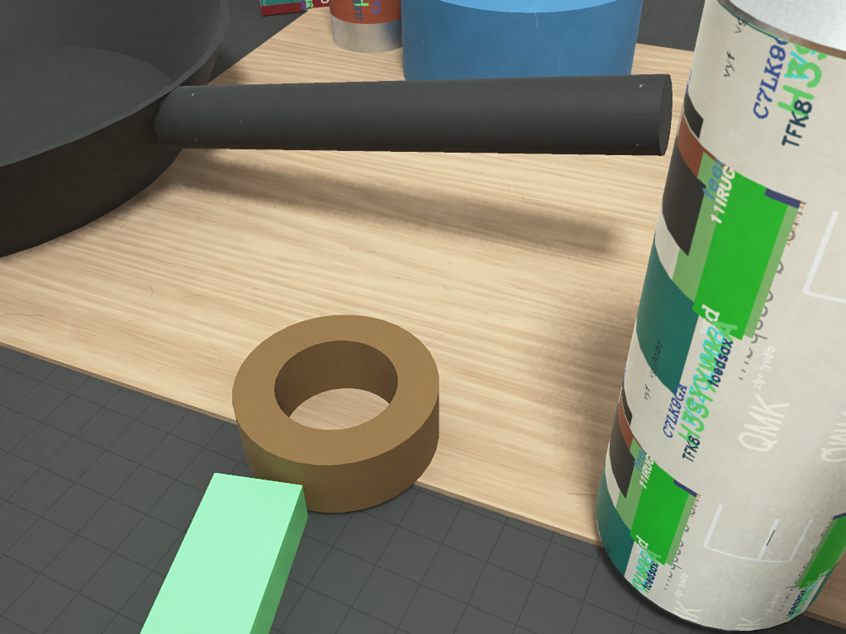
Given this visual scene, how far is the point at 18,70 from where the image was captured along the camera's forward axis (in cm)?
38.8

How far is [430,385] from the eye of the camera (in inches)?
8.13

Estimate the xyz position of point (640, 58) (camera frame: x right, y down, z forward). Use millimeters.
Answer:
(108, -129, 399)

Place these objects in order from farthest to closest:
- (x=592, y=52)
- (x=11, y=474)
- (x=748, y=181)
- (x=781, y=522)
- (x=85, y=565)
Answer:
1. (x=592, y=52)
2. (x=11, y=474)
3. (x=85, y=565)
4. (x=781, y=522)
5. (x=748, y=181)

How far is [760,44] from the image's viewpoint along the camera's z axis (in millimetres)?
101

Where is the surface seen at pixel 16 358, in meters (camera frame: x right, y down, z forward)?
(-0.125, 0.013, 0.246)

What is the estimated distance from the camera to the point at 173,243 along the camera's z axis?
28.7 centimetres

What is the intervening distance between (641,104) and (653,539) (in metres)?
0.11

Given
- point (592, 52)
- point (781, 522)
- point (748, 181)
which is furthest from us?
point (592, 52)

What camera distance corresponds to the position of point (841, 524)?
148 millimetres

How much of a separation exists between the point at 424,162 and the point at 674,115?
117mm

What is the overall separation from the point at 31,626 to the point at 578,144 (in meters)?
0.18

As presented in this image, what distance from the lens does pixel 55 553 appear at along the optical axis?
0.20 metres

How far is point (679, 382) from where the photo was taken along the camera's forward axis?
0.456ft

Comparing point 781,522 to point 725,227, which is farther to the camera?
point 781,522

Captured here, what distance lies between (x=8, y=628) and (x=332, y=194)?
0.18 meters

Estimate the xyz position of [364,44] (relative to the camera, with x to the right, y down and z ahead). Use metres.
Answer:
(-0.029, -0.138, 0.405)

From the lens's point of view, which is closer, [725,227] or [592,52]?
[725,227]

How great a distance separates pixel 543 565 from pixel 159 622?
0.09 m

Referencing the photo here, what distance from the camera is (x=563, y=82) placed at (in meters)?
0.22

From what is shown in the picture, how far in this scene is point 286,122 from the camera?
0.26 meters

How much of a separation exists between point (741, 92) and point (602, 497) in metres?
0.11
